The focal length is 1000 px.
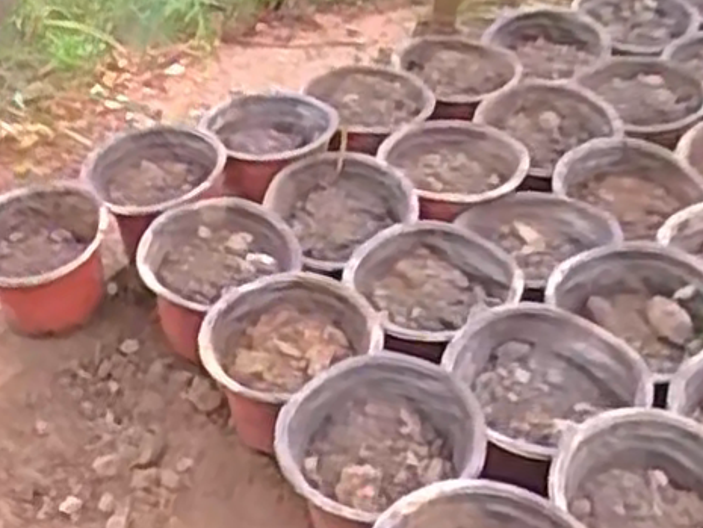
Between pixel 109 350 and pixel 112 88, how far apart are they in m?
0.469

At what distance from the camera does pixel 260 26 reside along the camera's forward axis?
1241mm

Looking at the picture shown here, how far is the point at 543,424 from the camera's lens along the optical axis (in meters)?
0.538

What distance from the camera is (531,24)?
0.915 meters

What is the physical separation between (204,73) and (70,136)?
21.2 centimetres

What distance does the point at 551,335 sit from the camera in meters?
0.567

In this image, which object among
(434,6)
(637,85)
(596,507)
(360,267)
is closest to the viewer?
(596,507)

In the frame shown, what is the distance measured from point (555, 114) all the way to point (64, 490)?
466 millimetres

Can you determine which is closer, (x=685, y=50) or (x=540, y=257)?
(x=540, y=257)

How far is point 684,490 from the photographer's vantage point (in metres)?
0.504

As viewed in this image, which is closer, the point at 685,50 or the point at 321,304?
the point at 321,304

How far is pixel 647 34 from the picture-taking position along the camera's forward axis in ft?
3.132

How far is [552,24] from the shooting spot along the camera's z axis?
915mm

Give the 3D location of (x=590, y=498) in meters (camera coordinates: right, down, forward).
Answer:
(0.109, 0.109, 0.485)

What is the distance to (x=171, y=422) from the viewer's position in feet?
1.914

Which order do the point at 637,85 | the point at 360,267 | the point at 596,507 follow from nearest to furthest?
the point at 596,507
the point at 360,267
the point at 637,85

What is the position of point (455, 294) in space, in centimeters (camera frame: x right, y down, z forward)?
(6.2, 1.8, 62.3)

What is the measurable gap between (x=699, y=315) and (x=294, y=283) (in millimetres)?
230

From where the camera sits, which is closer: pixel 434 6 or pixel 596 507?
pixel 596 507

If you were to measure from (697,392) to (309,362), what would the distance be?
204 mm

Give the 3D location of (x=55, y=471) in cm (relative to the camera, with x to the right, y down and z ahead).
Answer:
(-17.1, 12.0, 56.1)

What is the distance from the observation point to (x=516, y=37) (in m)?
0.926

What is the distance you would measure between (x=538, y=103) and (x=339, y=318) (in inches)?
11.85
